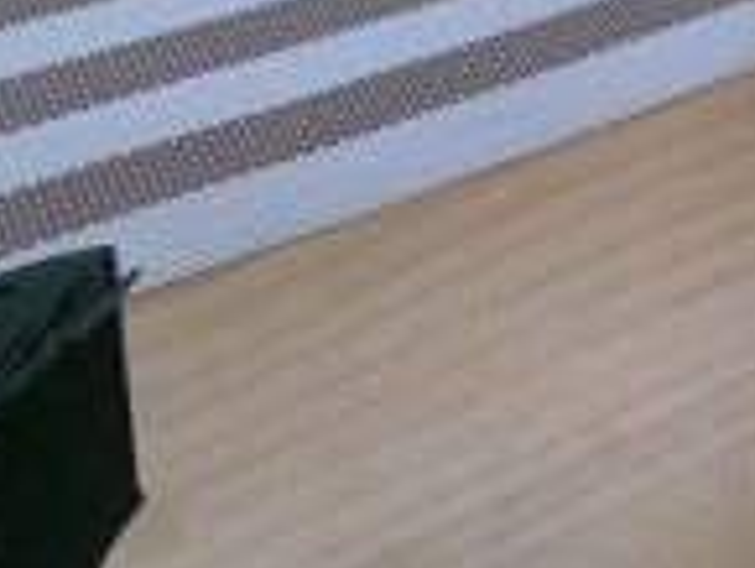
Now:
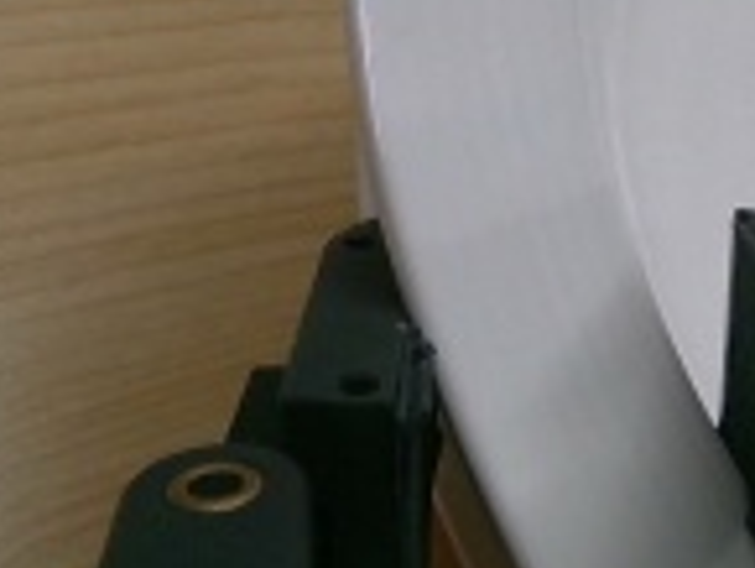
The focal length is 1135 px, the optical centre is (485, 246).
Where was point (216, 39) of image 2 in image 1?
out of view
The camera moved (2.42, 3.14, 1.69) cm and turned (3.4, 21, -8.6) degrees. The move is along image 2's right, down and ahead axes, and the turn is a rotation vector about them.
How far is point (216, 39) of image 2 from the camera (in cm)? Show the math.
Same point in image 1: out of view, so can't triangulate
Estimated depth ≈ 18.6 cm
